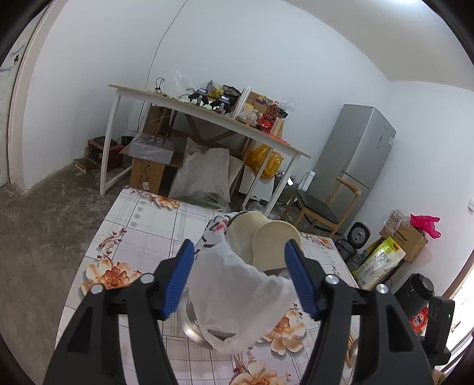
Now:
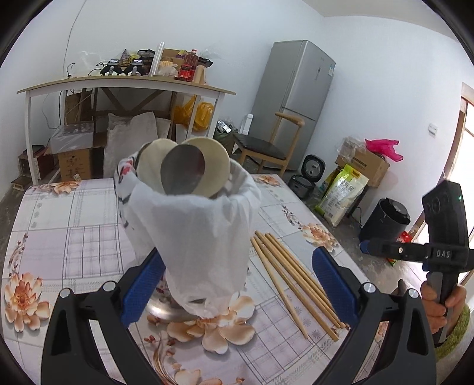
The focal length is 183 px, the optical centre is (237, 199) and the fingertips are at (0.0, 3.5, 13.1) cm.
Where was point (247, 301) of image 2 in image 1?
[301, 326]
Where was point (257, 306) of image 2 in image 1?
[307, 330]
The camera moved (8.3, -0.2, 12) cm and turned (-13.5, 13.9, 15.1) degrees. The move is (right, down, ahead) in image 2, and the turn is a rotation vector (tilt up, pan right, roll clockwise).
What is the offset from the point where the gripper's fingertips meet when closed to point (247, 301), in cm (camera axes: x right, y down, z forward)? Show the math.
Match in image 1: (301, 326)
Lens distortion: too large to triangulate
Depth ≈ 21.9 cm
Right of the camera ≈ 1.3 cm
Down from the camera ≈ 13.9 cm
Offset = (right, down, depth) − fingertips = (1.3, 13.9, 21.9) − (0.0, 3.5, 13.1) = (1.3, 10.4, 8.8) cm
Is that point where the fingertips would close? no
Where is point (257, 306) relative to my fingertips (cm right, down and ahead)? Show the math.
Match in image 1: (307, 330)
Lens distortion: too large to triangulate
Depth ≈ 21.6 cm
Right of the camera ≈ 2.8 cm
Down from the camera ≈ 14.5 cm
Offset = (right, down, depth) − fingertips = (2.8, 14.5, 21.6) − (0.0, 3.5, 13.1) = (2.8, 11.0, 8.5) cm
Is that point where the fingertips would close? no
